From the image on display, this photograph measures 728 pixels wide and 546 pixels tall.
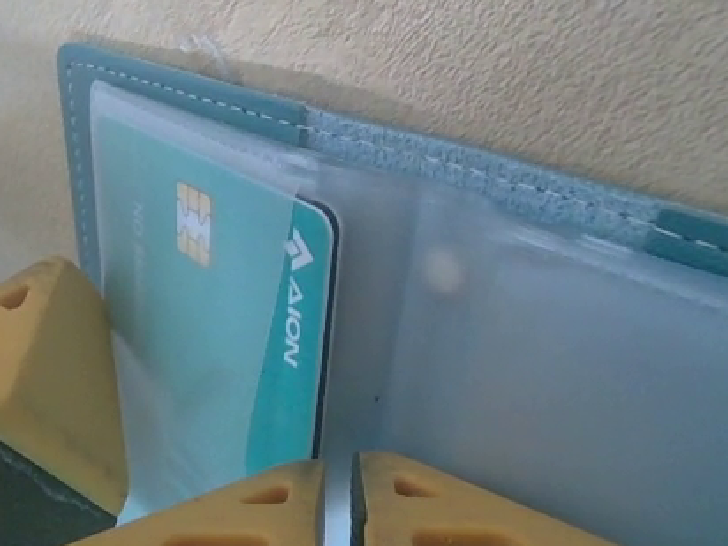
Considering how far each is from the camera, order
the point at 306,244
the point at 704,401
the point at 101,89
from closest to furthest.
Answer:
the point at 704,401 → the point at 306,244 → the point at 101,89

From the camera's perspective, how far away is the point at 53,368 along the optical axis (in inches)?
4.03

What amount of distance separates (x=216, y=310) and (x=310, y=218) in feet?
0.091

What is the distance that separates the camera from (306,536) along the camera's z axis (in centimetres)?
7.2

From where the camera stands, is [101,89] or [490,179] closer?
[490,179]

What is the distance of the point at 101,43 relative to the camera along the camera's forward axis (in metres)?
0.114

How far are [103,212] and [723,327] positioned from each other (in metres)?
0.097

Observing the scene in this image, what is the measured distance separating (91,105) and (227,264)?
0.041 meters

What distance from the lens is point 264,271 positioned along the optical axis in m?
0.097

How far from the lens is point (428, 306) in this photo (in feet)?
0.284

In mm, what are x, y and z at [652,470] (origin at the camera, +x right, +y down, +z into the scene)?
(30, 21, 75)

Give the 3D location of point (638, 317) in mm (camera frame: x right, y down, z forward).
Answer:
(27, 4, 70)

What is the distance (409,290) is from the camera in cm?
8.8

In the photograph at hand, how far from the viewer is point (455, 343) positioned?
0.282ft

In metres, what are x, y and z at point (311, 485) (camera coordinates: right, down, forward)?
(-0.006, 0.025, 0.083)

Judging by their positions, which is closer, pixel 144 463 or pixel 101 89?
pixel 101 89

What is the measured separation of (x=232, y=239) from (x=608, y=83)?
0.179ft

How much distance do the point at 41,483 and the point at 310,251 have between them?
0.051 meters

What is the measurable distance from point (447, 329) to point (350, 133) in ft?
0.090

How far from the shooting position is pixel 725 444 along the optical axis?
0.069 metres

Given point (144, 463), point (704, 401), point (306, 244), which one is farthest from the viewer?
point (144, 463)

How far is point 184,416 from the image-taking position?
0.123m

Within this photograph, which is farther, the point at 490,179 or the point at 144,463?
the point at 144,463
